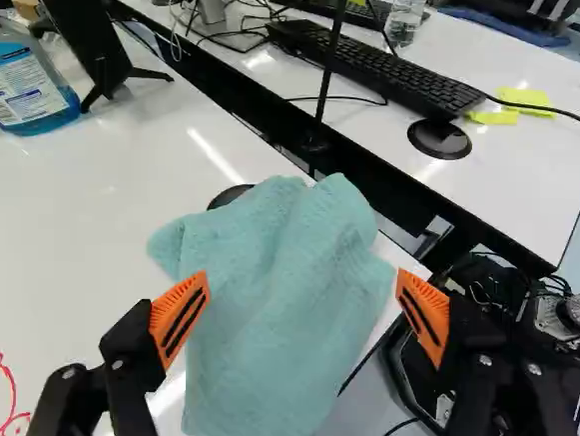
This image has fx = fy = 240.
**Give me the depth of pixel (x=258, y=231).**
21.4 centimeters

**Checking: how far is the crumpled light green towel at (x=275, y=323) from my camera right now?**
15.9 centimeters

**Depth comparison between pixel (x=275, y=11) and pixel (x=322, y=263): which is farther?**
Pixel (x=275, y=11)

